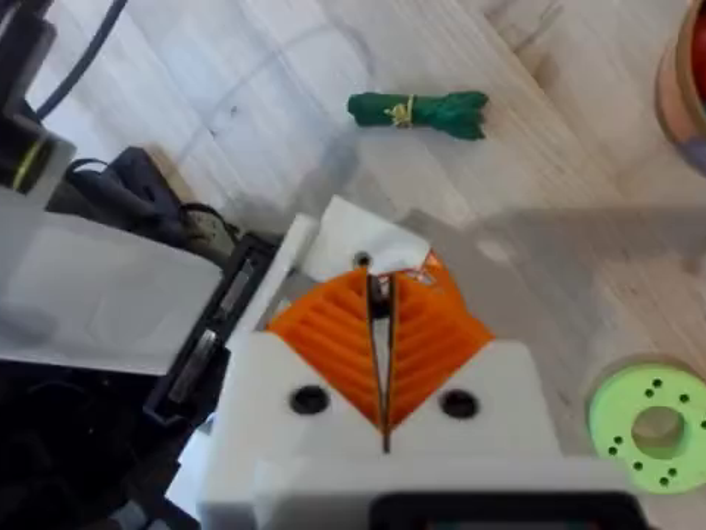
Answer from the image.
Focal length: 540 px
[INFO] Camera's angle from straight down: 18°
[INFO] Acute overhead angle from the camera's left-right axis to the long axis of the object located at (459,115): 2°
